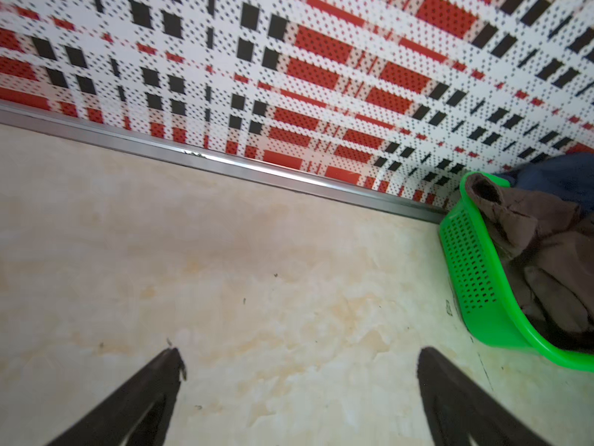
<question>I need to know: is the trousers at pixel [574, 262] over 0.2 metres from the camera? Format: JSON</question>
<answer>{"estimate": true}</answer>
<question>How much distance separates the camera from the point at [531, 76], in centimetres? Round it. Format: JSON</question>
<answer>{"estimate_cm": 32}</answer>
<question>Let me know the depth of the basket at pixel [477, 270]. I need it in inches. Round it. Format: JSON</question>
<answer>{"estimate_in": 13}</answer>
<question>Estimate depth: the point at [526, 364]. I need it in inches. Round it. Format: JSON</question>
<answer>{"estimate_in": 14}</answer>
